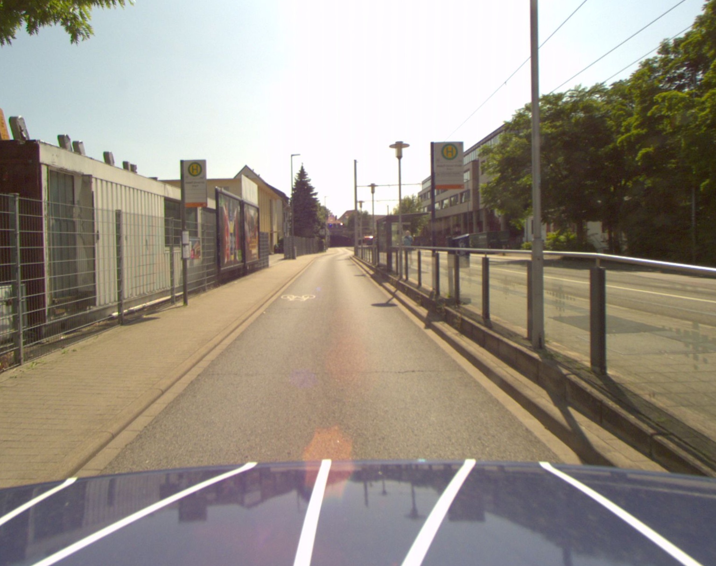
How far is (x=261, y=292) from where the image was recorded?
539 inches

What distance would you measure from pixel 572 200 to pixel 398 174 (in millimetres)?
19091

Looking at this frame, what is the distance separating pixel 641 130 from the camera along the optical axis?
895 inches

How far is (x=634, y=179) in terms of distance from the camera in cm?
3155

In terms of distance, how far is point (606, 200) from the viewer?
25.9 metres

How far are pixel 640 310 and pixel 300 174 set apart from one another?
55012mm

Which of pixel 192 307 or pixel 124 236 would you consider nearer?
pixel 124 236

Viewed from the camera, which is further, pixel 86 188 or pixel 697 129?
pixel 697 129

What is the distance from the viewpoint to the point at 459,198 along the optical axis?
8018 cm

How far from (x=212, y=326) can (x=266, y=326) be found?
1053mm

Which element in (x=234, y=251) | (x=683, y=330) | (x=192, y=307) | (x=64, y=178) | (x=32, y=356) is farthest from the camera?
(x=234, y=251)

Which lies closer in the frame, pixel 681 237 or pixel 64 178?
pixel 64 178

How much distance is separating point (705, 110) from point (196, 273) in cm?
2089

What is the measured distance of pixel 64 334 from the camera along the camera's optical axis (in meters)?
6.57

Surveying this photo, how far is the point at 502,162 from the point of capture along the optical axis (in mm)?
29769

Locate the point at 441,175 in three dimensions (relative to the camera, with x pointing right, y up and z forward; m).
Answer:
(1.95, 2.60, 10.26)

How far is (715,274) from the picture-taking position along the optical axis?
18944 millimetres

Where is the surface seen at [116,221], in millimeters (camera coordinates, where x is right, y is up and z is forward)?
(-4864, 1233, 8061)

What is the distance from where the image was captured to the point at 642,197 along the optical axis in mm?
23049

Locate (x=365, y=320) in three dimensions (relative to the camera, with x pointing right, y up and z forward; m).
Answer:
(0.10, -0.79, 9.34)

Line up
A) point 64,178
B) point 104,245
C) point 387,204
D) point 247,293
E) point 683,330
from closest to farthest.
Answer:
point 64,178
point 683,330
point 104,245
point 247,293
point 387,204

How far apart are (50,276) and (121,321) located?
142 cm

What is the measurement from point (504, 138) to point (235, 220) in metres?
21.7
